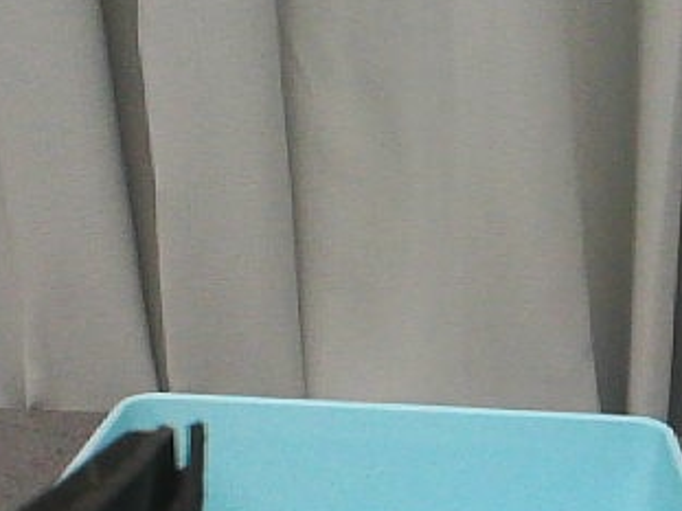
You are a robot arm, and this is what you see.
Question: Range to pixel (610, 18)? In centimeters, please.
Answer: 63.0 centimeters from the camera.

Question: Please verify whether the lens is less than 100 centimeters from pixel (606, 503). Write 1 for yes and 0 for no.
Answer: 1

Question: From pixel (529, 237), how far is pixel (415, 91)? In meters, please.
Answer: My estimate is 0.113 meters.

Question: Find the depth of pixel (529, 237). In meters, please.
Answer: It's 0.651 meters away.

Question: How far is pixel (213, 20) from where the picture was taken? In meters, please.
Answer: Estimated at 0.623 meters.

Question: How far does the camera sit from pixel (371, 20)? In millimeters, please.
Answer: Approximately 637 millimeters.

